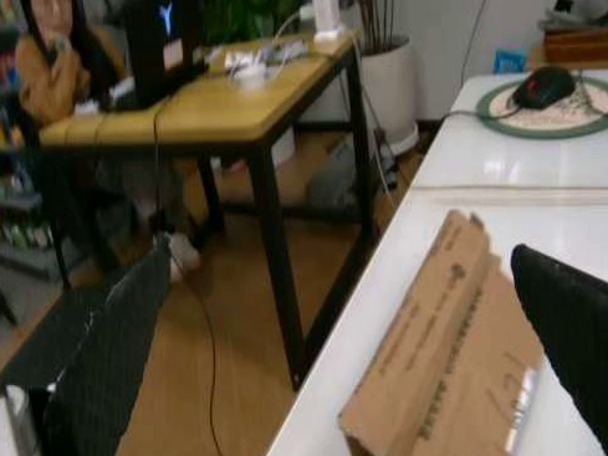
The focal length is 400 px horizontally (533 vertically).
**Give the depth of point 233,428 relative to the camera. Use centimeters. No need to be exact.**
Estimated at 135 centimeters.

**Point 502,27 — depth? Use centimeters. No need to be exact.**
Looks like 222 centimeters.

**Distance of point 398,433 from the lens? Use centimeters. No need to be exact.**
25 centimeters, roughly.

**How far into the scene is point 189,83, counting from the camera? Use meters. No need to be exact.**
Estimated at 1.52 meters.

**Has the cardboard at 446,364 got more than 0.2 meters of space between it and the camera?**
Yes.

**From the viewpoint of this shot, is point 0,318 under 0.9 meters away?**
No.

